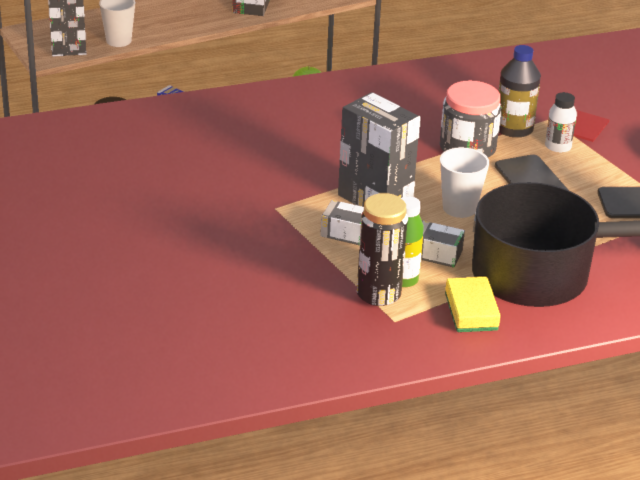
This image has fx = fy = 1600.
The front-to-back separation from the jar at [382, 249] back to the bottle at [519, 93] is 0.39 metres.
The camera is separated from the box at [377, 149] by 2.30 metres.
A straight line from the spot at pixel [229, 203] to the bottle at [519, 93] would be 0.50 metres long.
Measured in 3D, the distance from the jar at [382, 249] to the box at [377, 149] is 0.23 metres.
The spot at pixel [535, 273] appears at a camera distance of 2.16 metres.
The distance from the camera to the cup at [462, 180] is 2.32 metres.
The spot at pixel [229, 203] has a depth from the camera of 2.38 metres.
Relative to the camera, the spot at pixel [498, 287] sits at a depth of 2.20 metres.
